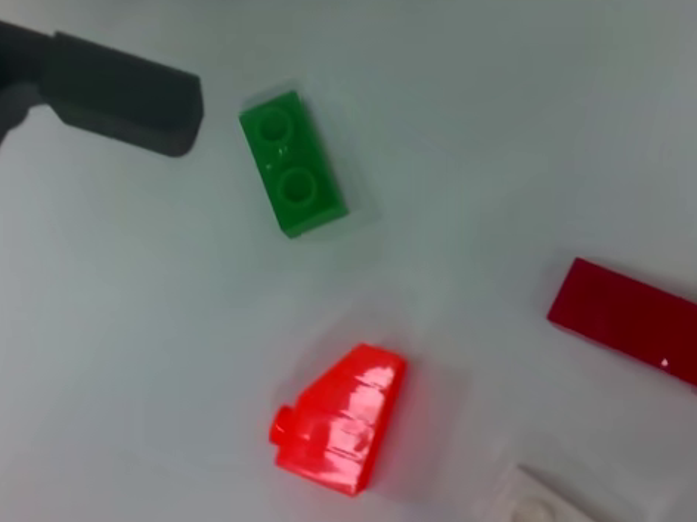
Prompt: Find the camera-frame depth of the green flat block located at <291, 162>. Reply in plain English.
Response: Maybe 209mm.

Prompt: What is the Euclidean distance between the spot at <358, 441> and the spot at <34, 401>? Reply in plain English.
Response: Around 84mm.

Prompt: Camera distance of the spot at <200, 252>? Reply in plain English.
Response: Estimated at 219mm.

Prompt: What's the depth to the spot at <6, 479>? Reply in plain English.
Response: It's roughly 219mm from the lens.

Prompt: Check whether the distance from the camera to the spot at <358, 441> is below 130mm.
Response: nope

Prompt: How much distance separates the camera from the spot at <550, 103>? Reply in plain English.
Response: Estimated at 210mm.

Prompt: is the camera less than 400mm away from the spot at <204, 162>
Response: yep

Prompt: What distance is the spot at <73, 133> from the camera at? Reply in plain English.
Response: Around 228mm.

